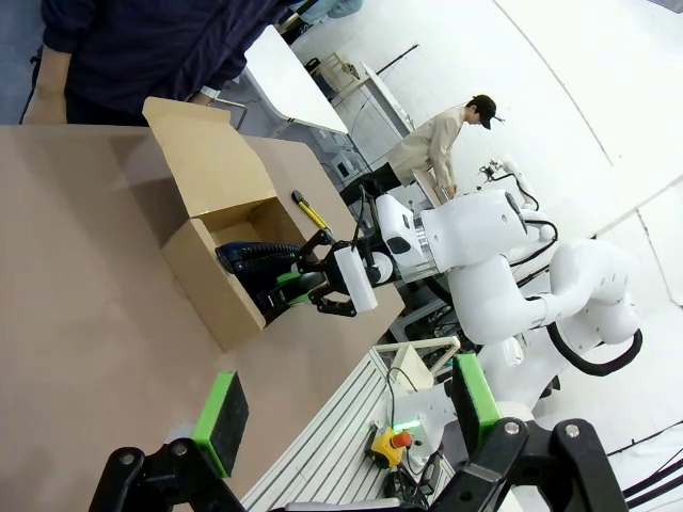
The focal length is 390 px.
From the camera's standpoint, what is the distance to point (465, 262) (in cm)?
50.4

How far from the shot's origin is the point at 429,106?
3.977m

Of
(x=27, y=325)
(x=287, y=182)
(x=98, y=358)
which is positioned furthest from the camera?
(x=287, y=182)

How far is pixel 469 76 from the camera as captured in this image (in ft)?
12.171

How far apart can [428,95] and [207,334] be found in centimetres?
409.4

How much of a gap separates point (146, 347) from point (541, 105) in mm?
4230

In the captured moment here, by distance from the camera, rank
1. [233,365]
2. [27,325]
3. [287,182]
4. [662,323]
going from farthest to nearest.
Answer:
1. [662,323]
2. [287,182]
3. [233,365]
4. [27,325]

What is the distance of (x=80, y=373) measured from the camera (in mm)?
347

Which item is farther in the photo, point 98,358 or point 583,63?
point 583,63

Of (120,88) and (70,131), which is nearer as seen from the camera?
(70,131)

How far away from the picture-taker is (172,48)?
1.787 ft

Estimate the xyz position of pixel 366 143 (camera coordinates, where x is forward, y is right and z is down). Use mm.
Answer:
(4317, 285, -1363)

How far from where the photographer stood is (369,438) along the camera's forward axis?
0.910 meters

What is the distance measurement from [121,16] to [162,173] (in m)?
0.281

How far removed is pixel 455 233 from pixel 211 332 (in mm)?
368

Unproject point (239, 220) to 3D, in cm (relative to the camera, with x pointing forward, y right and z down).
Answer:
(70.9, -19.2, -7.8)

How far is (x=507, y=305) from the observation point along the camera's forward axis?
0.511 metres

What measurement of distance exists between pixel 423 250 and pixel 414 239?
20 millimetres

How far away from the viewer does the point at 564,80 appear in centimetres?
329.8

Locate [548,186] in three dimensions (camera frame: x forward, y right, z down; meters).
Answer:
(3.680, 2.198, -0.807)

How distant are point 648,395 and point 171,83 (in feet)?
12.351

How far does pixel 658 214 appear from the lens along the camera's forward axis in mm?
3177
